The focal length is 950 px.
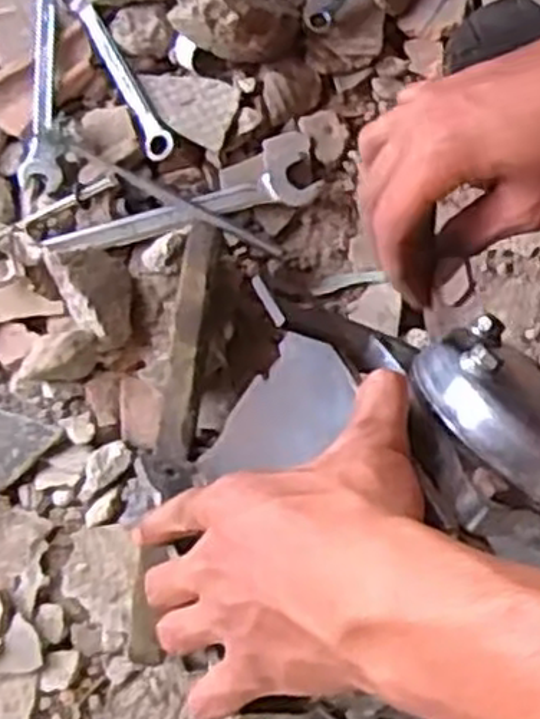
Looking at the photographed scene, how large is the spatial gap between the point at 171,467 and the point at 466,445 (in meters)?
0.155

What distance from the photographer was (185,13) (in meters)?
0.557

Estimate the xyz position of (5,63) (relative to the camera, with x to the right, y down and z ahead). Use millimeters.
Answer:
(-167, -189, 616)

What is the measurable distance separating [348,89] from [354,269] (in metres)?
0.121

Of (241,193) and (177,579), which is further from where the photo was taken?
(241,193)

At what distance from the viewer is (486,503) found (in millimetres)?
368

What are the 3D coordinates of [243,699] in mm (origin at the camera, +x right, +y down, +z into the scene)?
(-8, 123, 366)

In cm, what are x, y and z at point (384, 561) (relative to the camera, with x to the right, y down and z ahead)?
(3.6, 6.1, 29.9)

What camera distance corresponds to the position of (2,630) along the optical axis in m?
0.560

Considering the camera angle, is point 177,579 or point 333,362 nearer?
point 177,579

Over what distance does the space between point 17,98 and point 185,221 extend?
13.5 cm

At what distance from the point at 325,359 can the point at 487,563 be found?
169mm

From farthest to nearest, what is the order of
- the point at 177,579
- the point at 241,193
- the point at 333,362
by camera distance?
the point at 241,193, the point at 333,362, the point at 177,579

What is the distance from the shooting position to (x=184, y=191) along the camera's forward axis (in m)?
0.600

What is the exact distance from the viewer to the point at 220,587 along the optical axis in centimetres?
36.3

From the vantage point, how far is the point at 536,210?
362 millimetres

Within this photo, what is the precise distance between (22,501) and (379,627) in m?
0.336

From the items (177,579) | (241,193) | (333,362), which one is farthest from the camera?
(241,193)

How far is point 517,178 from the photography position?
13.98 inches

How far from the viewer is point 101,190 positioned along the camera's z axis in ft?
1.921

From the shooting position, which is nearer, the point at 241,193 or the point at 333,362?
the point at 333,362

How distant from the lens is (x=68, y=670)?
0.558 metres

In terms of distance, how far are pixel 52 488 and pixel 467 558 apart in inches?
13.65
